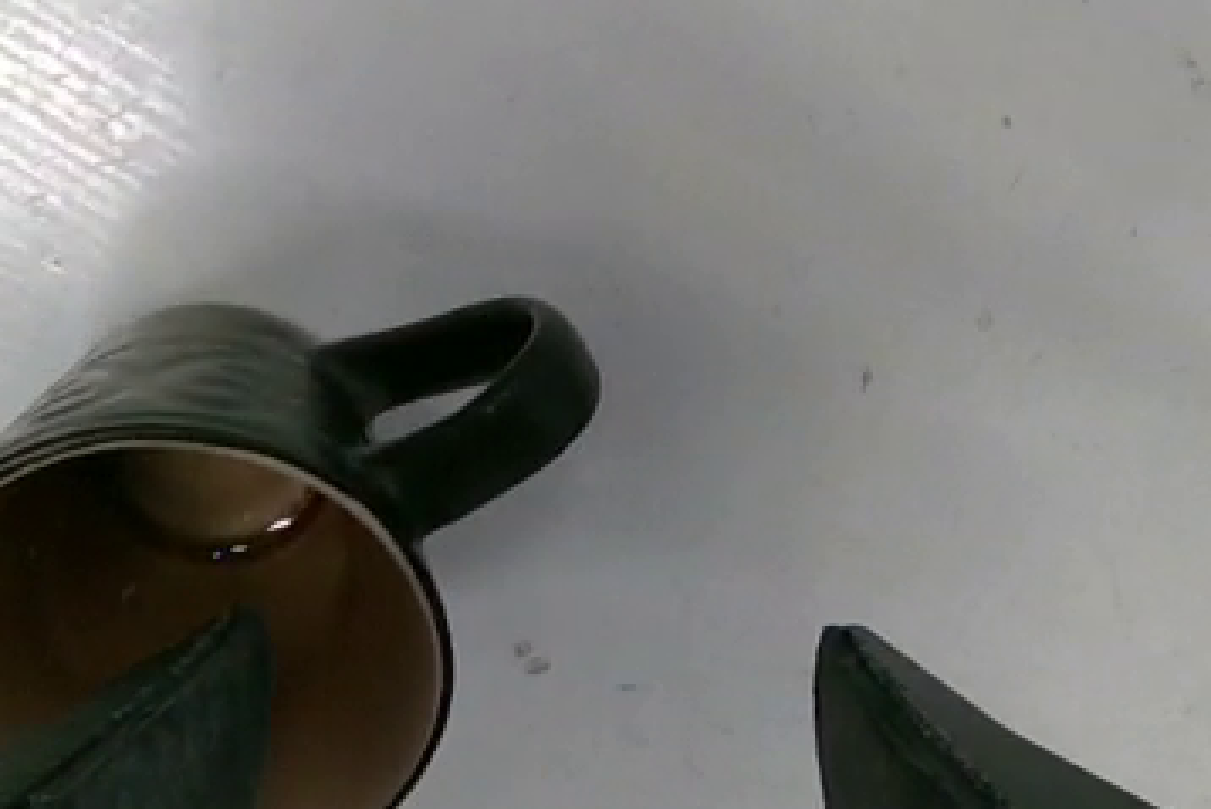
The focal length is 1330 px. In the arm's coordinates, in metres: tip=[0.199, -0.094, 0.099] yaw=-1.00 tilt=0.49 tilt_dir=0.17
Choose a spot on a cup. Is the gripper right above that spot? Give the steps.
Cup: pixel (42, 614)
Spot straight below the gripper: (456, 379)
Gap right in the image ≈ -0.064 m
Gap up in the image ≈ -0.018 m
Image right, in the arm's axes = (cos(yaw), sin(yaw)) = (cos(-1.00), sin(-1.00)) = (0.540, -0.841)
Image up, in the arm's axes = (-sin(yaw), cos(yaw)) = (0.841, 0.540)
Move = gap right · image right + gap up · image up = -0.064 · (0.540, -0.841) + (-0.018) · (0.841, 0.540) = (-0.050, 0.044) m
Target = tip + move = (0.199, -0.094) + (-0.050, 0.044) = (0.149, -0.050) m
Distance to move = √((-0.050)² + 0.044²) = 0.067 m
Lined up (within 0.02 m)? 0.067 ≥ 0.02, so no
